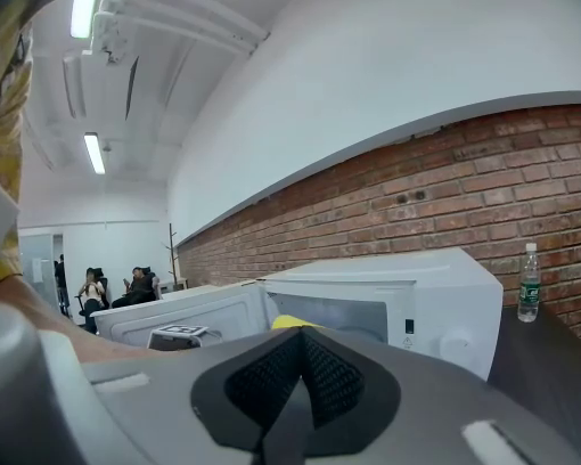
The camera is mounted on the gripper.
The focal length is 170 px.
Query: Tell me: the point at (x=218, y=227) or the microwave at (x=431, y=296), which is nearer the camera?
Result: microwave at (x=431, y=296)
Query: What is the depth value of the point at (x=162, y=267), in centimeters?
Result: 355.1
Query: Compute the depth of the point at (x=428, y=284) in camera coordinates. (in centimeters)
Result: 15.6
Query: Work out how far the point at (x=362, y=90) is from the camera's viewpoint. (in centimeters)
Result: 54.1
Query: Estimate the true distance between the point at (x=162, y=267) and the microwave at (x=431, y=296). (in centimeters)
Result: 471.9
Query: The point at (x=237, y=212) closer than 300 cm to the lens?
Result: Yes
